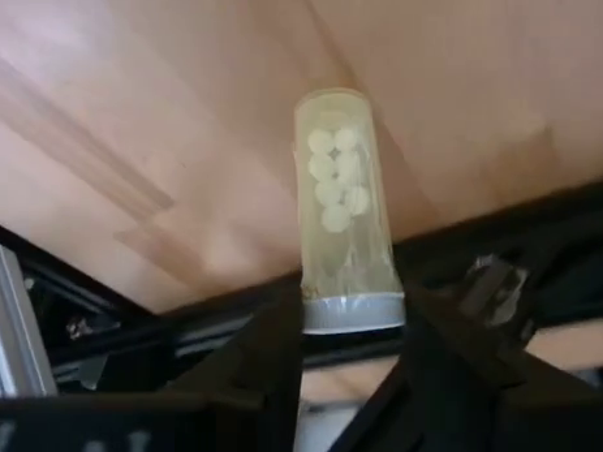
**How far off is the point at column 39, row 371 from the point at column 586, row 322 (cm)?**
roughly 25.7 centimetres

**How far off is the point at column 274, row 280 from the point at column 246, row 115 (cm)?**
roughly 9.7 centimetres

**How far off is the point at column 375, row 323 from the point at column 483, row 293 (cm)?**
roughly 6.9 centimetres

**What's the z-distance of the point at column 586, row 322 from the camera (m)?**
roughly 0.175 metres

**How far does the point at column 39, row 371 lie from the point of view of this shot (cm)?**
roughly 21.2 centimetres

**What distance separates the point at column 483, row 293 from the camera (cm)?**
roughly 14.6 centimetres

